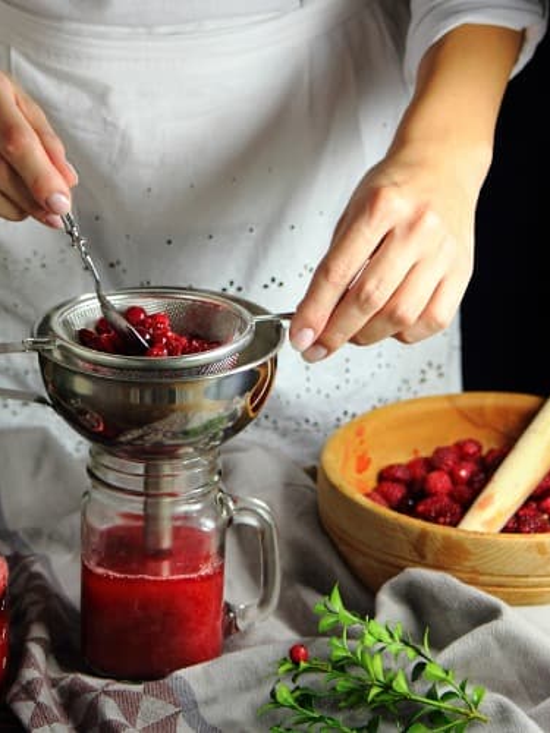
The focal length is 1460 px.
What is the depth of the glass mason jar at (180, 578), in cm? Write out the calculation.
Opposite edges: (157, 458), (157, 679)
True span ~ 18.3 cm
Apparent span = 679 - 458 = 221 px
Distance = focal length * true span / apparent span = 1460 * 18.3 / 221 = 120.9 cm
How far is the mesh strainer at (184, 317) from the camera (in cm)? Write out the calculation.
Opposite edges: (47, 314), (288, 321)
True span ~ 19.1 cm
Apparent span = sqrt((288 - 47)**2 + (321 - 314)**2) = 241 px
Distance = focal length * true span / apparent span = 1460 * 19.1 / 241 = 115.7 cm
